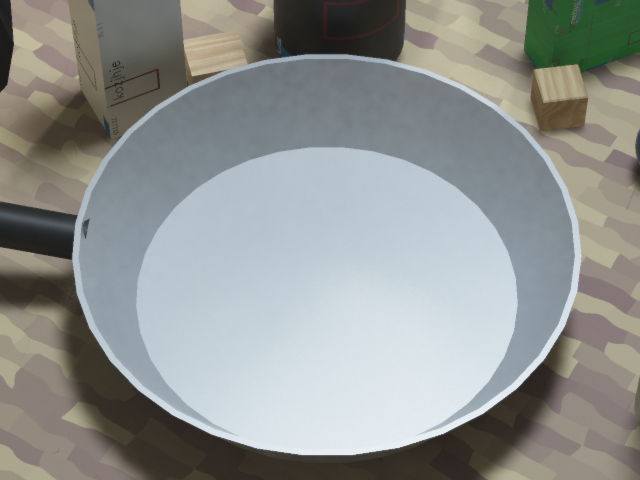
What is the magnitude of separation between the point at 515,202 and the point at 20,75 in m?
0.278

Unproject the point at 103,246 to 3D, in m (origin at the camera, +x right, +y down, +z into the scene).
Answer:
(-0.104, 0.003, 1.004)

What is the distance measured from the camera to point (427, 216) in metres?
1.047

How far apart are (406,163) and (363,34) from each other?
70mm

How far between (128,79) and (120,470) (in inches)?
8.28

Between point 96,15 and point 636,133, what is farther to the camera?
point 636,133

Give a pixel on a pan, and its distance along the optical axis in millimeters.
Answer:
[320, 255], 1032 millimeters

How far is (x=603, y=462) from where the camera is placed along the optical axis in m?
0.963

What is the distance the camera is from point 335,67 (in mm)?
1060

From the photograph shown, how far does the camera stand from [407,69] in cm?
105.4

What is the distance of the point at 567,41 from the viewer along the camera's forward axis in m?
1.085

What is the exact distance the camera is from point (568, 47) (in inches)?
42.90

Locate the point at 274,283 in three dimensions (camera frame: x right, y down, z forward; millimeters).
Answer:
(-22, 21, 1022)

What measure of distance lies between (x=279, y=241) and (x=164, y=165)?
69mm

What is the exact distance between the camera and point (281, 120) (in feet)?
3.505

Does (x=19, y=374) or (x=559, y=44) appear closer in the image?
(x=19, y=374)

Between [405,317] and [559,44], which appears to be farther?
[559,44]

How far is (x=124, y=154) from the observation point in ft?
3.362
